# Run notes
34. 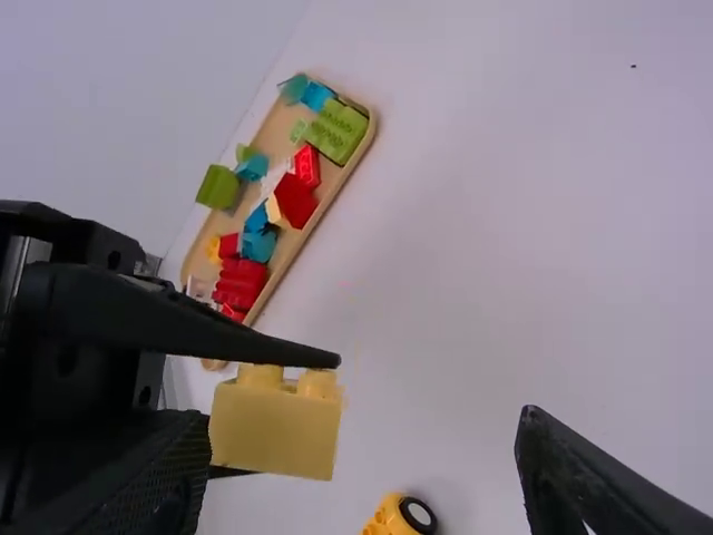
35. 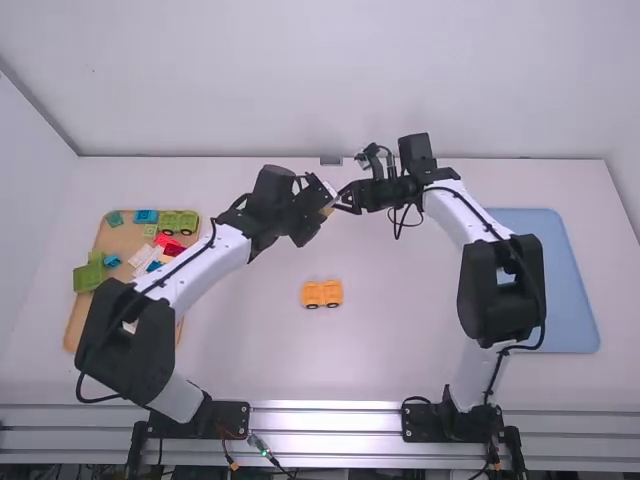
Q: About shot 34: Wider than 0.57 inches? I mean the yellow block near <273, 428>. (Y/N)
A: Y
